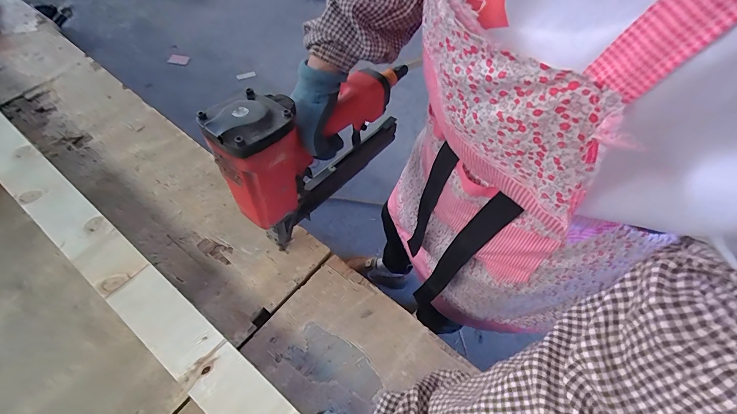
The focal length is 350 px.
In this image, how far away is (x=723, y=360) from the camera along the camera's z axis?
0.444ft

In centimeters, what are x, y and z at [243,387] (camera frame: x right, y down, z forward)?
(-13.7, 19.8, 38.7)

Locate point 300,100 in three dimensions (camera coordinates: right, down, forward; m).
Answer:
(-0.077, -0.122, 0.404)

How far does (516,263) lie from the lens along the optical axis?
0.399 meters

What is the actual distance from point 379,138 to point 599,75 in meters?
0.472

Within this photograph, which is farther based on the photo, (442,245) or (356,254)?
(356,254)

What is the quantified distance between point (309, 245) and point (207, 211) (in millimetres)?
172

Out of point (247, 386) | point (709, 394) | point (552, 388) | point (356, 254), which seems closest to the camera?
point (709, 394)

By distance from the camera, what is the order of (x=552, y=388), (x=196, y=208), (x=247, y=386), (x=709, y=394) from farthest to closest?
(x=196, y=208), (x=247, y=386), (x=552, y=388), (x=709, y=394)

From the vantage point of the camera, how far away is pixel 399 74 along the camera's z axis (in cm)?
54.4

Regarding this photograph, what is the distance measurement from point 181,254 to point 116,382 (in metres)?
0.173

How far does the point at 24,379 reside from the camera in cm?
42.3

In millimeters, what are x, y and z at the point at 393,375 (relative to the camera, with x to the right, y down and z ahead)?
(32, 216, 453)

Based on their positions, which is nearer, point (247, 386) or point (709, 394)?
point (709, 394)

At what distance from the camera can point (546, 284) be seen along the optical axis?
16.06 inches

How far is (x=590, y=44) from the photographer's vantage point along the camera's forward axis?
0.545 feet

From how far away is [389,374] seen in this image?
17.86 inches

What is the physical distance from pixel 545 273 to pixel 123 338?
0.527 m

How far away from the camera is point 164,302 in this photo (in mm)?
427

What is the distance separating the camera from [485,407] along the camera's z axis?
0.739 feet

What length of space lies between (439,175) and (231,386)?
0.337m

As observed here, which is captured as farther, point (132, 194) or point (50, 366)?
point (132, 194)

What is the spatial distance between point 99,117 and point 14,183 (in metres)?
0.201
